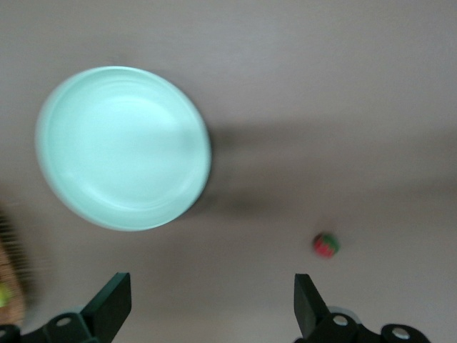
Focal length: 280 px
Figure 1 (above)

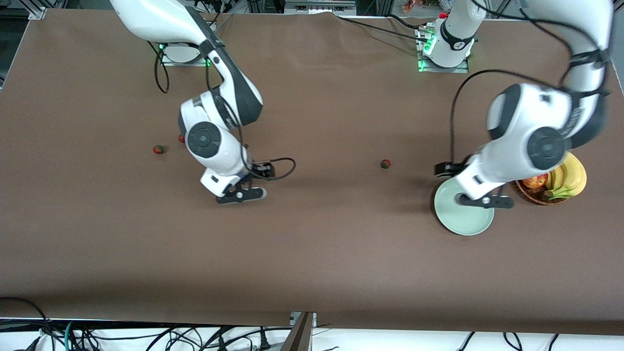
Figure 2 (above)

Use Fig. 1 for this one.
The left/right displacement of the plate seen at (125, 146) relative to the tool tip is 12.1cm left.
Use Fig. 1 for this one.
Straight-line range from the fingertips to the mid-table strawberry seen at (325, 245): 25.7cm.
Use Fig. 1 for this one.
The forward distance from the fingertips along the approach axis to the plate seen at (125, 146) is 18.7cm.
